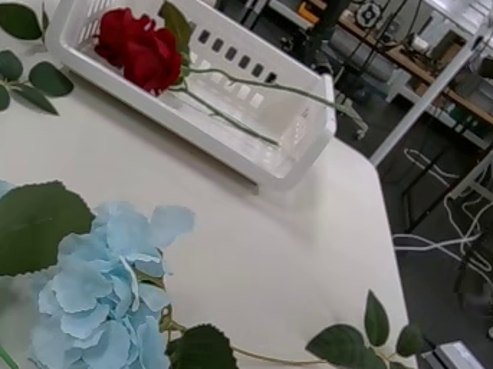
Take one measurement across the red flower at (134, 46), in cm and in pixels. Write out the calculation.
Actual size: about 12.6 cm
Edge pixels: (101, 24), (178, 75)
Size in the image = sqrt((178 - 101)^2 + (75 - 24)^2) = 92 px
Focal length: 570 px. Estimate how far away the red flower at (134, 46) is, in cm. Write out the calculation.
Depth = focal length * actual size / size in the image = 570 * 12.6 / 92 = 78.1 cm
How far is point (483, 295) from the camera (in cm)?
308.7
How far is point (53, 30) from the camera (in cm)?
68.0
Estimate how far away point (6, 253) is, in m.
0.373
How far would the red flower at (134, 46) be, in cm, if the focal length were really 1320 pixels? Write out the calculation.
Depth = focal length * actual size / size in the image = 1320 * 12.6 / 92 = 180.8 cm
